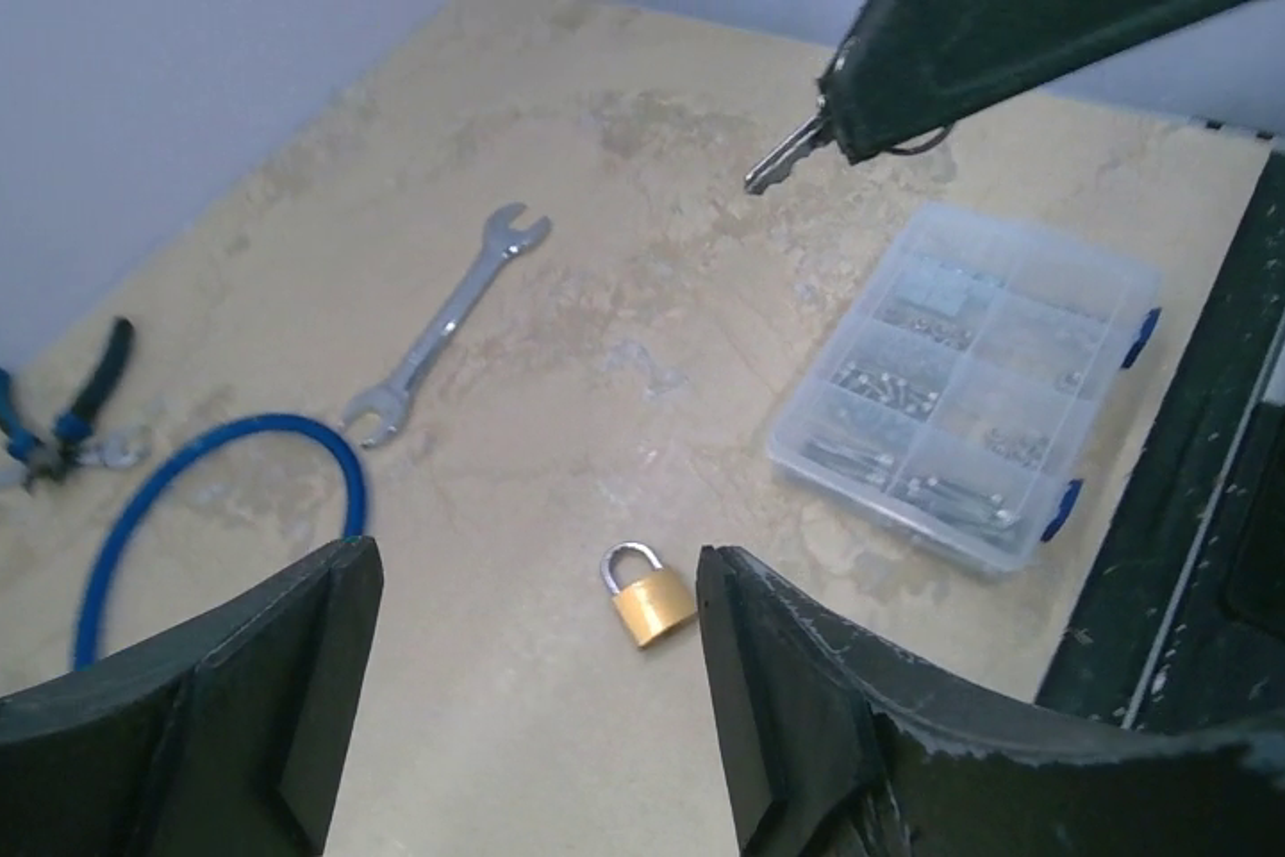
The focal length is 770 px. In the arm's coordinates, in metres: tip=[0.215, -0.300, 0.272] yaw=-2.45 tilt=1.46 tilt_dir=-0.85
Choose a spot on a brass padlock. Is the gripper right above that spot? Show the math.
Brass padlock: pixel (657, 606)
Going straight down, the gripper lands at: (674, 799)
Gap right in the picture: about 0.000 m
Gap up in the picture: about 0.088 m
Picture right, in the arm's axes = (cos(yaw), sin(yaw)) = (cos(-2.45), sin(-2.45)) = (-0.770, -0.638)
Picture up, in the arm's axes = (-sin(yaw), cos(yaw)) = (0.638, -0.770)
Move = gap right * picture right + gap up * picture up = 0.000 * (-0.770, -0.638) + 0.088 * (0.638, -0.770) = (0.056, -0.068) m
Target = tip + move = (0.215, -0.300) + (0.056, -0.068) = (0.271, -0.368) m
Distance to move = sqrt(0.056^2 + (-0.068)^2) = 0.088 m
Lined up (within 0.02 m)? 0.088 >= 0.02, so no
